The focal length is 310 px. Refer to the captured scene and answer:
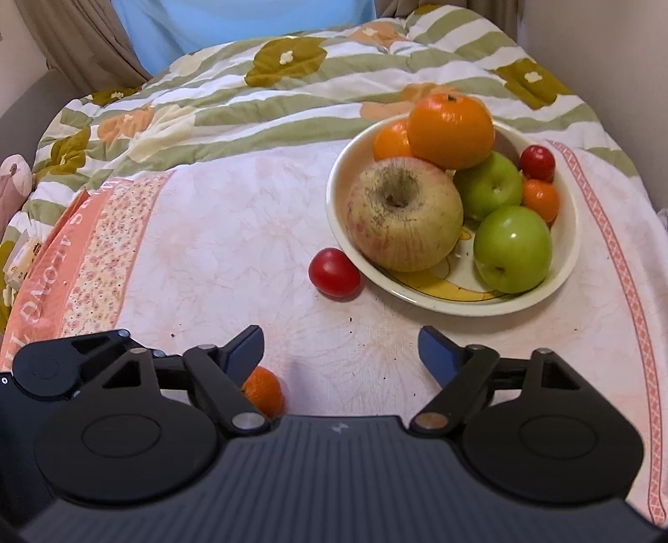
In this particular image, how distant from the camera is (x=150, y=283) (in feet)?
0.824

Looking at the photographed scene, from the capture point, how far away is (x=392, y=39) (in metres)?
0.826

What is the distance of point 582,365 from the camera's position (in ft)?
0.522

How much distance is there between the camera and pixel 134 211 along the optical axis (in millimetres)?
314

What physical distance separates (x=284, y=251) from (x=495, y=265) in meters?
0.157

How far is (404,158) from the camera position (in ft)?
0.594

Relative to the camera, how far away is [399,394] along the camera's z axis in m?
0.178

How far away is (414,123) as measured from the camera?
182 millimetres

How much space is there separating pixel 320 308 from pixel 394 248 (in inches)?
2.88

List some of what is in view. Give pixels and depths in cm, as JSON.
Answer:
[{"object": "loose plum", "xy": [334, 273], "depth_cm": 20.5}, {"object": "bowl", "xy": [572, 250], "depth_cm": 17.0}, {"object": "mandarin", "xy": [262, 393], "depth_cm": 16.5}]

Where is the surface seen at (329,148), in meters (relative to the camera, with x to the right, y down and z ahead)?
(-0.009, -0.114, 0.309)

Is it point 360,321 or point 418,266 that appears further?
point 360,321

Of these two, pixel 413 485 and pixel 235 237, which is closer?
pixel 413 485

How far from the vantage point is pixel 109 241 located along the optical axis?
0.968ft

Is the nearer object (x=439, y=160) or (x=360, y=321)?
(x=439, y=160)

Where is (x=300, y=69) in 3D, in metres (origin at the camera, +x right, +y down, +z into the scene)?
(-0.099, -0.504, 0.717)

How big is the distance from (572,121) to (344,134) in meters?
0.503

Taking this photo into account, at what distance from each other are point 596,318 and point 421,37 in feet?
3.355
